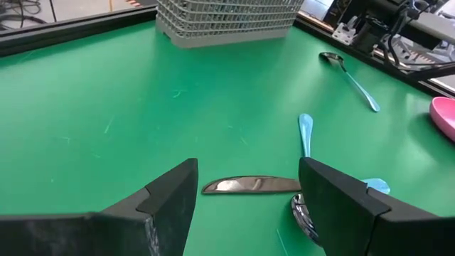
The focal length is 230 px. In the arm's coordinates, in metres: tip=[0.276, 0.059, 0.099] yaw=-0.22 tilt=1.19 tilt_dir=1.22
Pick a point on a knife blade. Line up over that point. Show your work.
Knife blade: pixel (249, 185)
Spot straight below the gripper: (203, 248)
Error right in the picture ≈ 0.040 m
Error up in the picture ≈ 0.061 m
Picture right, in the arm's axes = (cos(yaw), sin(yaw)) = (cos(-0.22), sin(-0.22)) = (0.976, -0.218)
Picture up, in the arm's axes = (-sin(yaw), cos(yaw)) = (0.218, 0.976)
Move = error right × picture right + error up × picture up = 0.040 × (0.976, -0.218) + 0.061 × (0.218, 0.976) = (0.052, 0.051) m
Target = tip + move = (0.276, 0.059) + (0.052, 0.051) = (0.328, 0.110) m
Distance to move = √(0.052² + 0.051²) = 0.073 m
Lined up already (within 0.02 m)? 0.073 ≥ 0.02, so no
